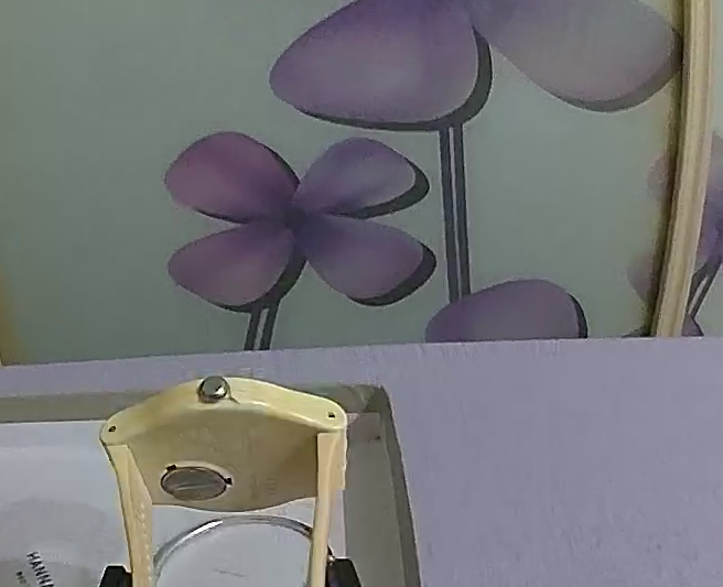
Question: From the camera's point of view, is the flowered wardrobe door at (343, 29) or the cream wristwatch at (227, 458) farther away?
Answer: flowered wardrobe door

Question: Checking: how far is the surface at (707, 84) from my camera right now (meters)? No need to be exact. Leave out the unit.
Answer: 0.65

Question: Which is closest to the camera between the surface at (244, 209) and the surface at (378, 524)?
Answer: surface at (378, 524)

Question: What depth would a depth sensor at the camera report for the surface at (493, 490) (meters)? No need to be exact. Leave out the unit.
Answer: 0.28

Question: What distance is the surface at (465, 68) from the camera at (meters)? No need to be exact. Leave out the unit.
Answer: 0.64

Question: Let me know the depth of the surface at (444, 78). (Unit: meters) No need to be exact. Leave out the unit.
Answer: 0.65

